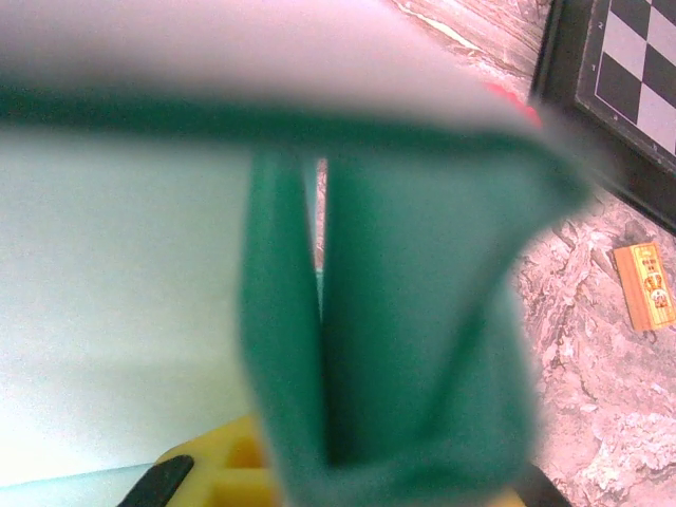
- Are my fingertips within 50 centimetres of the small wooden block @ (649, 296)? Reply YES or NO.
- YES.
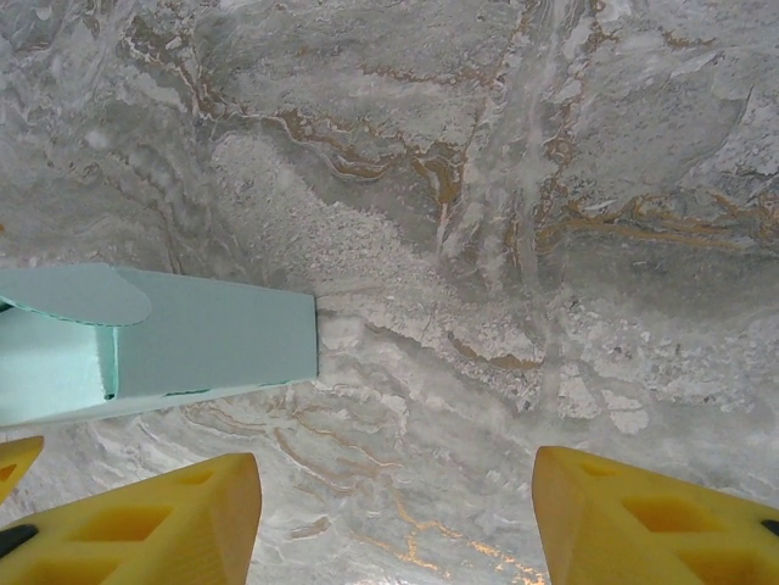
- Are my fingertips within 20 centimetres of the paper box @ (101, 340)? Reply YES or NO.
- YES.
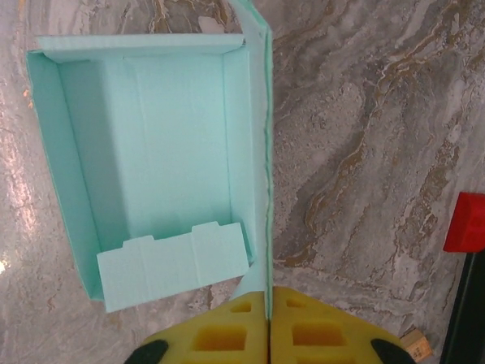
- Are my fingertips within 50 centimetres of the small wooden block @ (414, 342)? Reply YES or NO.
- YES.
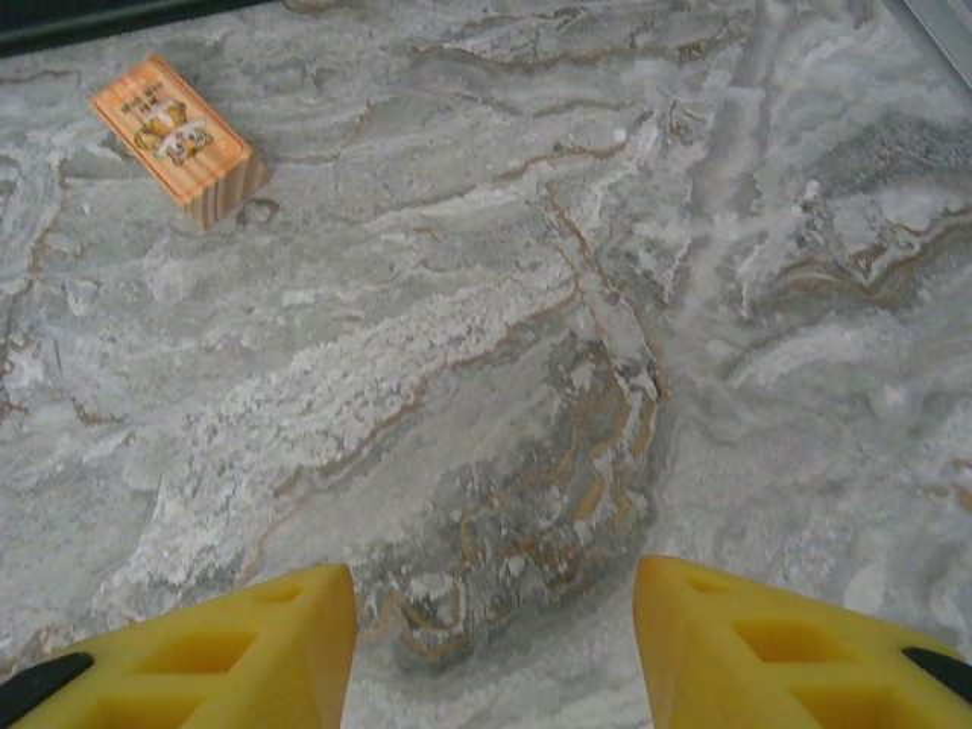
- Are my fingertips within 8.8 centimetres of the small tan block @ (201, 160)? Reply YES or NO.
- NO.
